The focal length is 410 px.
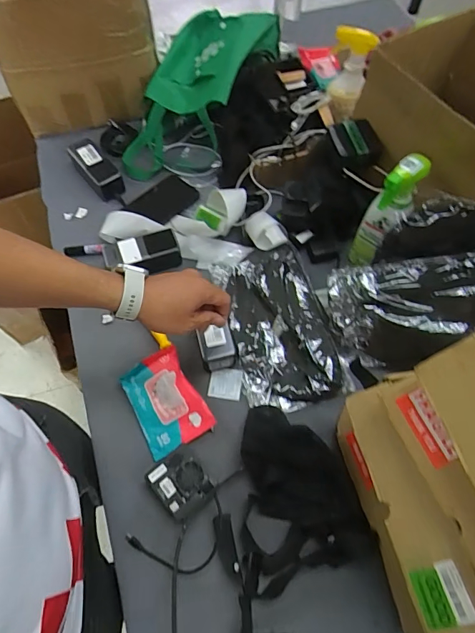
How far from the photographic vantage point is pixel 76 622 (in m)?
0.41

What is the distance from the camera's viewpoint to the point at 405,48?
64.2 cm

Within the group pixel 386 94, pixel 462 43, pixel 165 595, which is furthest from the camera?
pixel 462 43

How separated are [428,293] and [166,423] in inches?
17.32

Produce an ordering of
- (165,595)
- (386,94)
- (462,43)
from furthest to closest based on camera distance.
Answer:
(462,43) > (386,94) > (165,595)

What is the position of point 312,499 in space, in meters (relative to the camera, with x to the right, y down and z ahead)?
(0.101, 0.247, 0.546)

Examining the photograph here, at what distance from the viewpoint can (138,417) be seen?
608mm

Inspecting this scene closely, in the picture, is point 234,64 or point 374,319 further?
point 234,64

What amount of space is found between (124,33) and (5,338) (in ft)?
3.61

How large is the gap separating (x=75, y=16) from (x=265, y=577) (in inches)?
36.24

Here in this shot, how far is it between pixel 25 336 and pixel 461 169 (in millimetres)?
1345

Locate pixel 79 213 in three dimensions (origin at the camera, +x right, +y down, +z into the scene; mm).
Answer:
(-308, -201, 787)

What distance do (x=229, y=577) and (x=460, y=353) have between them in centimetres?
39.8

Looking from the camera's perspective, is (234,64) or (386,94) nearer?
(386,94)

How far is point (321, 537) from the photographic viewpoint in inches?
20.40

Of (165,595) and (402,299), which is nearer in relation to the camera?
(165,595)

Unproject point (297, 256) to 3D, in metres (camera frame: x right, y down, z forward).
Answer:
(0.110, -0.110, 0.744)

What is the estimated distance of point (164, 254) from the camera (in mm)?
701

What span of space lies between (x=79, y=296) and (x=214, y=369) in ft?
0.90

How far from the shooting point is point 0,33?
2.295 ft

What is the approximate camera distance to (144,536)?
0.54 meters

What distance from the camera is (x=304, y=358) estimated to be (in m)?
0.64

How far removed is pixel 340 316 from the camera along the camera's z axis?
2.126 feet
